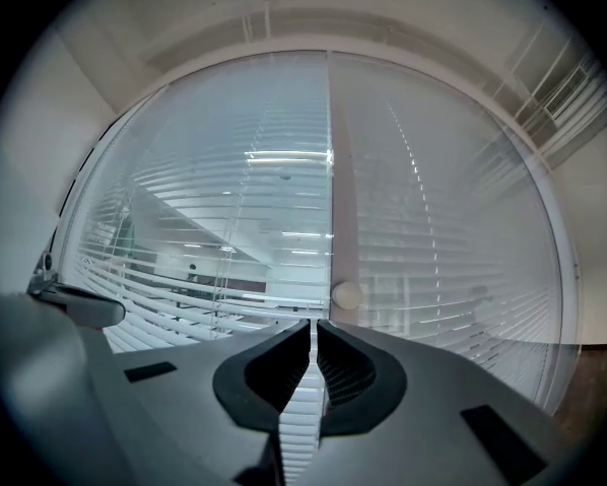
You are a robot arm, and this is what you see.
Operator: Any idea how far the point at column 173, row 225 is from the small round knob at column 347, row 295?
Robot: approximately 30.9 cm
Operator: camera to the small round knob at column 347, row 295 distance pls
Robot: approximately 17.5 cm
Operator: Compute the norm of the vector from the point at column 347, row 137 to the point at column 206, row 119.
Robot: approximately 39.4 cm
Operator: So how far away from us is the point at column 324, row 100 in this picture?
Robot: approximately 31.6 cm
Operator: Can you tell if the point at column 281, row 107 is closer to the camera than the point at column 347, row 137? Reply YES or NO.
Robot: NO
